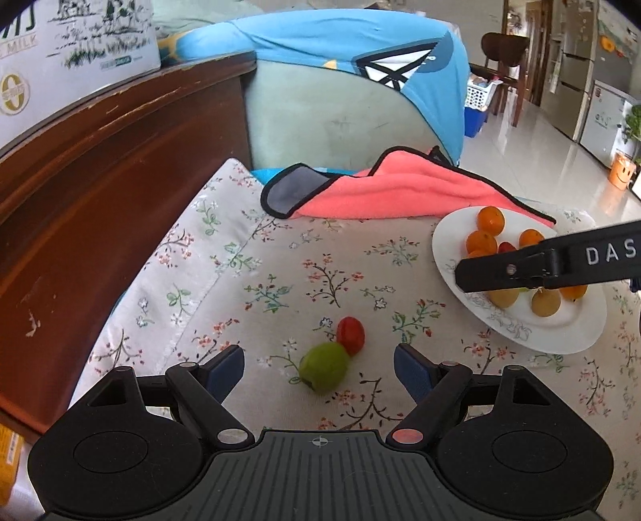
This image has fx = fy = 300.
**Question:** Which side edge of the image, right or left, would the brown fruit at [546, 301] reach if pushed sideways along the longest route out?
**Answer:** left

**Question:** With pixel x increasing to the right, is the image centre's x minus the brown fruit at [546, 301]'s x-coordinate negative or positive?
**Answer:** negative

